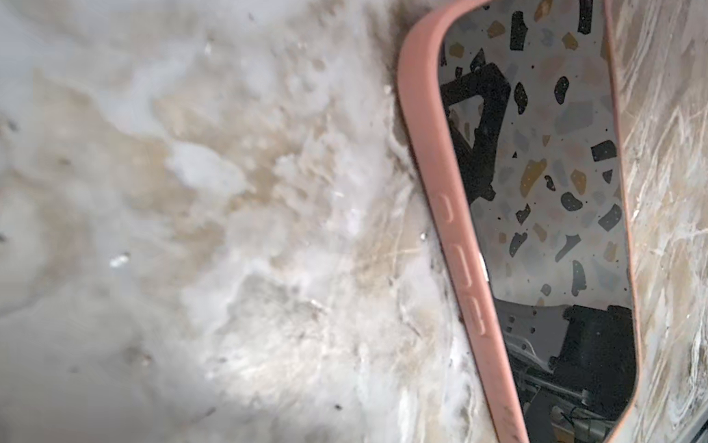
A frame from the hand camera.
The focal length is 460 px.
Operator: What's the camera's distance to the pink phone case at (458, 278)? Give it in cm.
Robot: Roughly 11.2 cm.
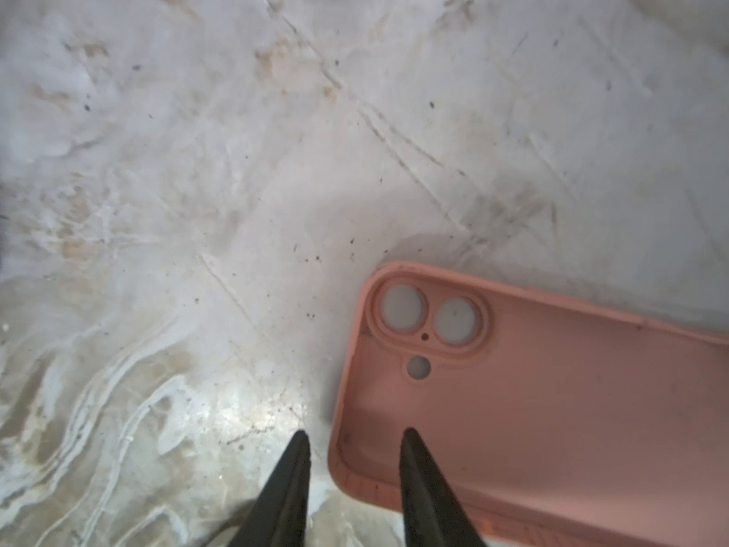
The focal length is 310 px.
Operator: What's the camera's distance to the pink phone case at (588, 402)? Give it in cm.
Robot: Roughly 10.0 cm.
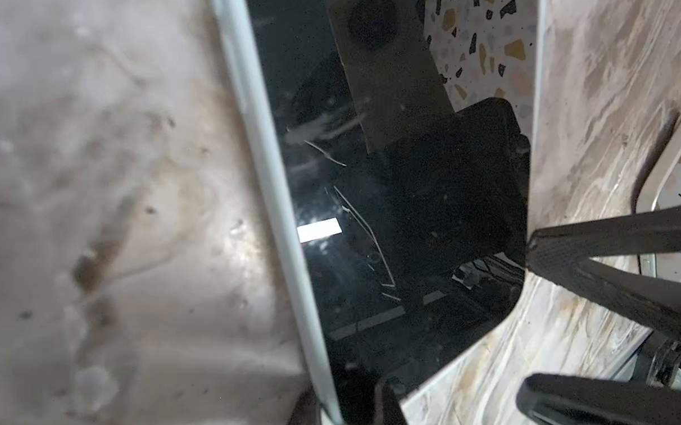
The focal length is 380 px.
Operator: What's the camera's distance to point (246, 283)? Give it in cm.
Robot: Roughly 7.8 cm.
